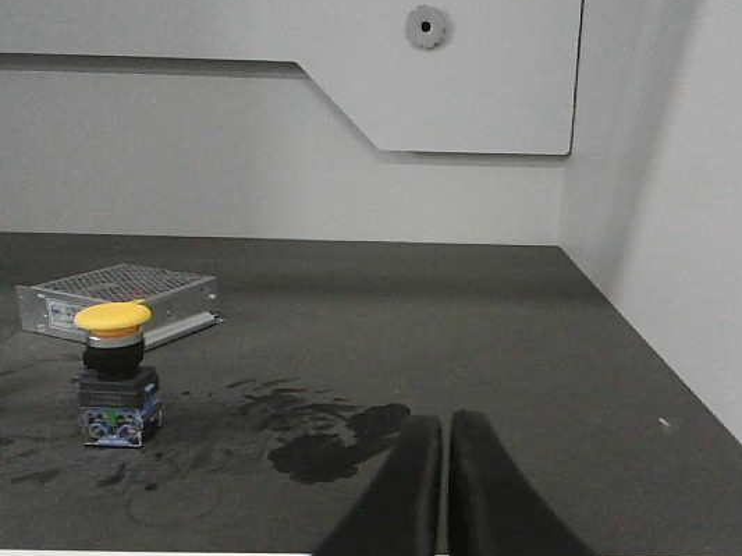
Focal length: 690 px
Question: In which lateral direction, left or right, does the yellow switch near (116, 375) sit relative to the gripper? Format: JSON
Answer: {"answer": "left"}

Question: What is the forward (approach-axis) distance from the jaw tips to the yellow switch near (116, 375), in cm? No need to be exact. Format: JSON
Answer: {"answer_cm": 24}

